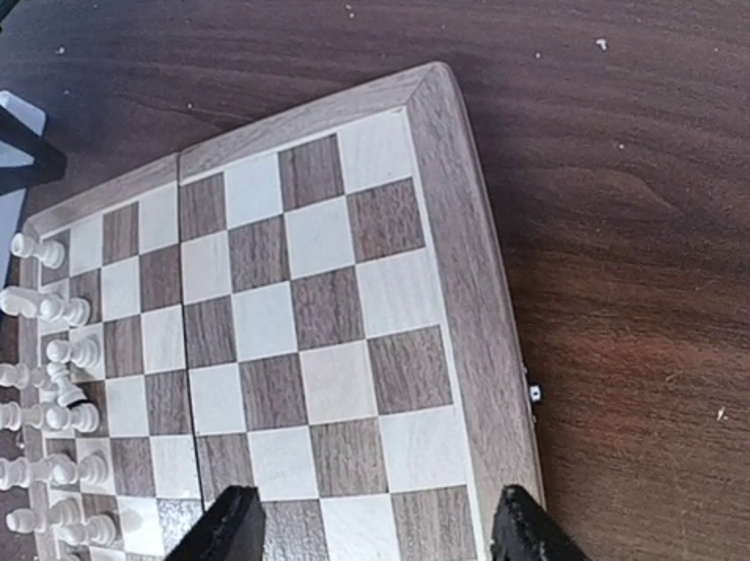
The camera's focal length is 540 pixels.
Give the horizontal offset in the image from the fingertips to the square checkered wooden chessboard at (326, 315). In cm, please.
The TCP must translate sideways to align with the square checkered wooden chessboard at (326, 315), by 1.8cm left.
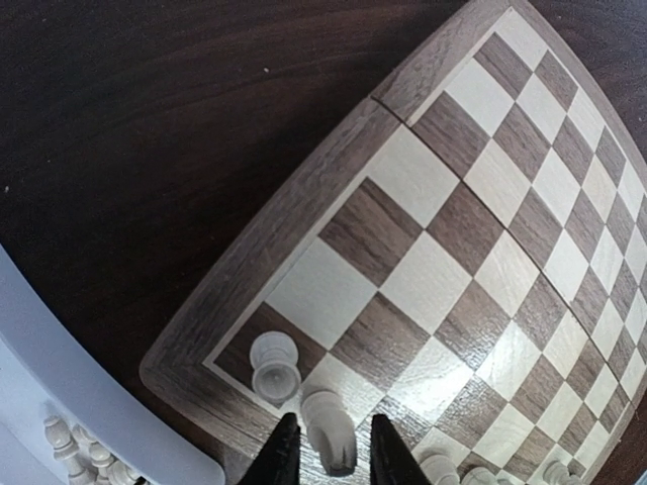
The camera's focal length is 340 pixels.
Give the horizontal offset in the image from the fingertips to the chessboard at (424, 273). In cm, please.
The TCP must translate sideways to align with the chessboard at (424, 273), by 3.4cm right.
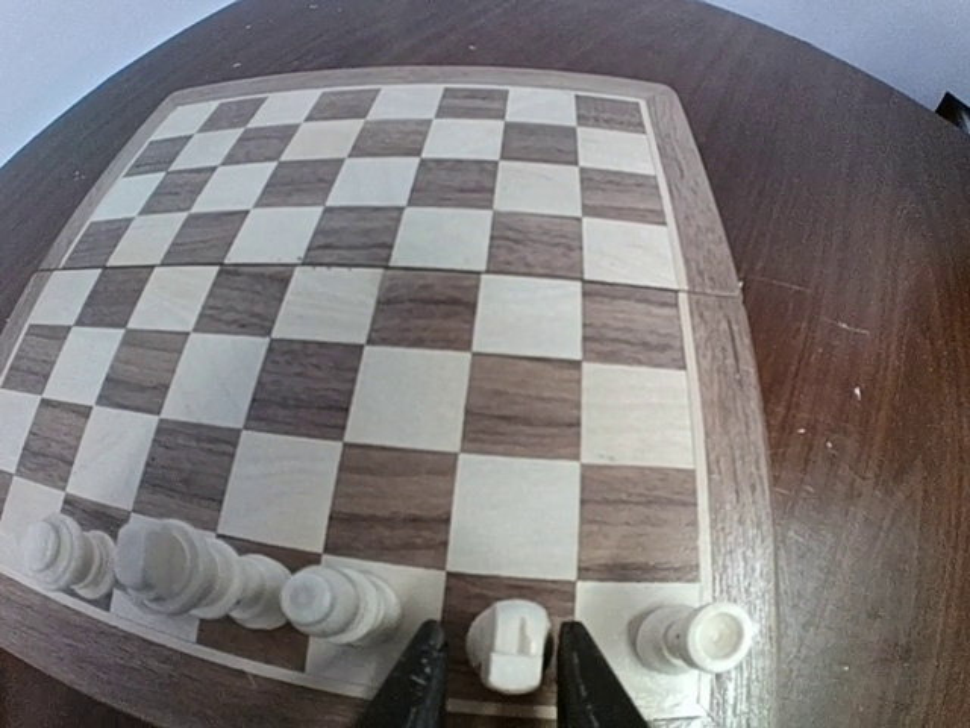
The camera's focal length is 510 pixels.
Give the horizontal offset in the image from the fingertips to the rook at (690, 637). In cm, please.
The TCP must translate sideways to align with the rook at (690, 637), by 3.3cm right.
